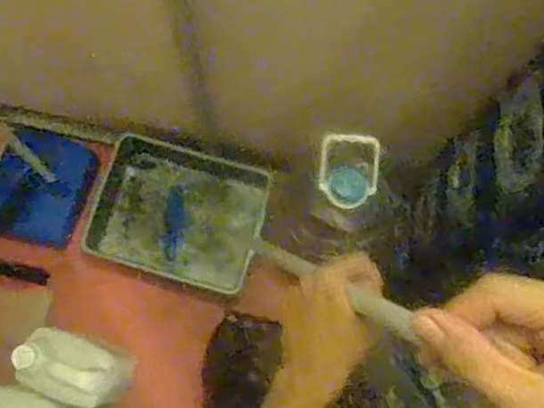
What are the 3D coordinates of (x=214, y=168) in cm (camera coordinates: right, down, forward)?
(-14.0, -8.7, 150.7)

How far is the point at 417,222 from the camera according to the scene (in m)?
1.12

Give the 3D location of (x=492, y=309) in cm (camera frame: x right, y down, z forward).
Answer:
(9.9, 4.8, 28.3)

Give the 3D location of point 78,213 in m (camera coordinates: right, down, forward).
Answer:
(-0.499, 0.024, 1.591)

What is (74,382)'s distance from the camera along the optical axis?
1.17 metres

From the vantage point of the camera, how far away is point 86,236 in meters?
1.58

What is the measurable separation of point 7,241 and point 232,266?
1.849 feet

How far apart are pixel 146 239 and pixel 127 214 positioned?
8.3 centimetres

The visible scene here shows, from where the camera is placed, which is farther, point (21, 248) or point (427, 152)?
point (21, 248)

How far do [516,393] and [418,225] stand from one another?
875mm

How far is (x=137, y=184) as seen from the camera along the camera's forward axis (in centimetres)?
158.0

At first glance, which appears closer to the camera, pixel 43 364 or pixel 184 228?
pixel 43 364

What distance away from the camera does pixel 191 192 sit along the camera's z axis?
1536 mm

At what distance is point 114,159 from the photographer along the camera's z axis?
1.58m

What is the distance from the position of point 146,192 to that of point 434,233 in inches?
30.38

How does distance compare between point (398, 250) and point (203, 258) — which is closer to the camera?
point (398, 250)

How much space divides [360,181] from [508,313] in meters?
0.87

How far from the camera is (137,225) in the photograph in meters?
1.59

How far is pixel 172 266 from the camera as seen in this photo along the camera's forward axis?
1.57m

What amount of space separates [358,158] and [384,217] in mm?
122

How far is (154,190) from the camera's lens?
5.145 feet
